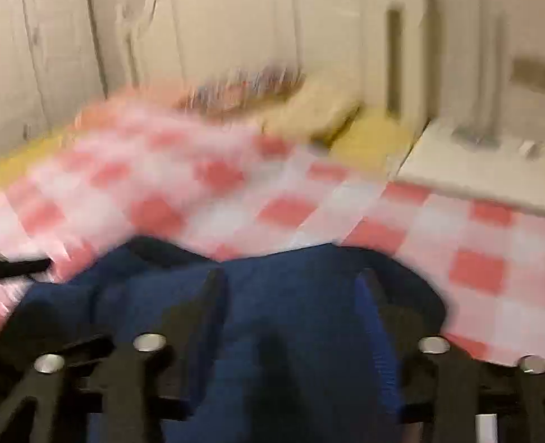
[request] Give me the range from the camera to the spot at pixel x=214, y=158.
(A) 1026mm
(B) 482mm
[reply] (B) 482mm
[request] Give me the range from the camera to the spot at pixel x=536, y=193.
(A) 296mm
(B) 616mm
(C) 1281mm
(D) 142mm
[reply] (B) 616mm
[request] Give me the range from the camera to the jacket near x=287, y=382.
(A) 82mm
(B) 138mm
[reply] (B) 138mm
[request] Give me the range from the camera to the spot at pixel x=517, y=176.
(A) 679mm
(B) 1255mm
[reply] (A) 679mm
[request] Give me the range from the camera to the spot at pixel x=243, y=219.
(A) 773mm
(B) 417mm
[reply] (B) 417mm
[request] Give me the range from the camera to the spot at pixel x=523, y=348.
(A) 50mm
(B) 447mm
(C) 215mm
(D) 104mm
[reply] (C) 215mm
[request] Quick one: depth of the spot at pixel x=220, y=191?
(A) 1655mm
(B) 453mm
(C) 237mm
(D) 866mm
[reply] (B) 453mm
